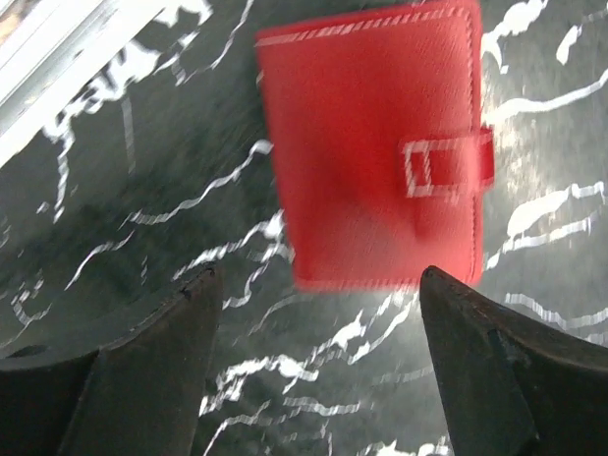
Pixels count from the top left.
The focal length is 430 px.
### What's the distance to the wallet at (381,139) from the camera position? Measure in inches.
The wallet at (381,139) sits about 5.8 inches away.

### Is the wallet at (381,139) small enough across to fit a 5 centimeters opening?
no

